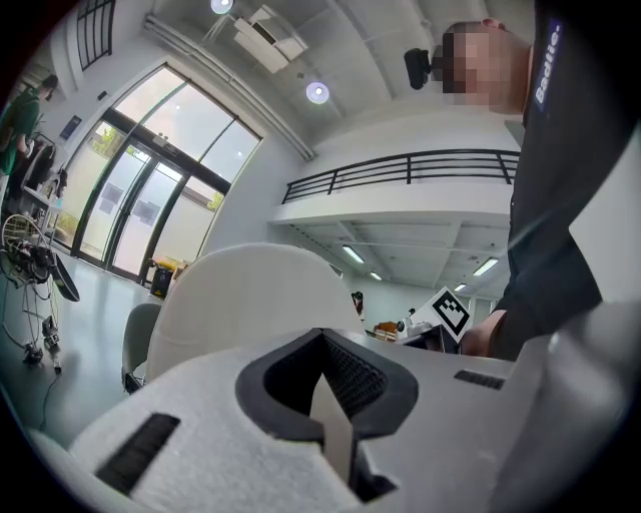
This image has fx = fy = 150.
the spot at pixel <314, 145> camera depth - 13.3 ft
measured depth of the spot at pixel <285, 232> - 13.7 ft
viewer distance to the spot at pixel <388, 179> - 7.4 ft
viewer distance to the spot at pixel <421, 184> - 5.6 ft
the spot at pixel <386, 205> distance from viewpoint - 6.3 ft
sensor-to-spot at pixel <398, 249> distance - 11.4 ft
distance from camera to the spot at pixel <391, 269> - 16.8 ft
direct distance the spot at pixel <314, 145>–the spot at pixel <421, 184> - 12.2 ft
